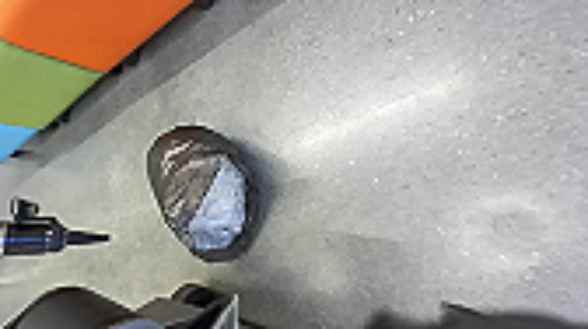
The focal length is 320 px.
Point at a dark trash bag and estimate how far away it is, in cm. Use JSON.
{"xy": [201, 176], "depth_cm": 69.1}
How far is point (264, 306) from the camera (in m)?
0.811
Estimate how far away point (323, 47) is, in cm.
79.6
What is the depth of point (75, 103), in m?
1.541
